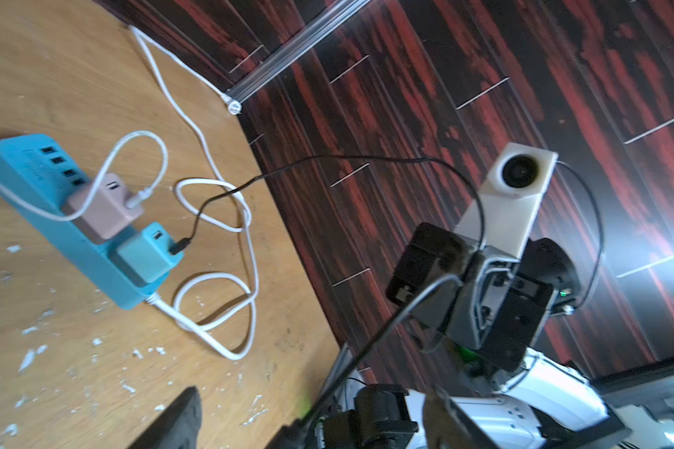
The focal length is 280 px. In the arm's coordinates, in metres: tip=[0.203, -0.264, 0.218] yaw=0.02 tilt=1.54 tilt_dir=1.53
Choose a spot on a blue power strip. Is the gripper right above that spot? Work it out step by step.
Blue power strip: at (10, 161)
Spot straight below the gripper: below the image
Offset right in the image ~ -0.150 m
Offset up in the image ~ 0.156 m
Image right, in the arm's axes = (cos(yaw), sin(yaw)) = (cos(0.02), sin(0.02)) = (1.000, 0.020)
Image up, in the arm's axes = (-sin(yaw), cos(yaw)) = (-0.020, 1.000)
Move = offset right * image right + offset up * image up = -0.150 * (1.000, 0.020) + 0.156 * (-0.020, 1.000) = (-0.153, 0.153) m
Target = tip + move = (0.203, -0.264) + (-0.153, 0.153) = (0.050, -0.111) m
Length of the move = sqrt((-0.153)**2 + 0.153**2) = 0.216 m
Lined up (within 0.02 m)? 0.216 >= 0.02, so no
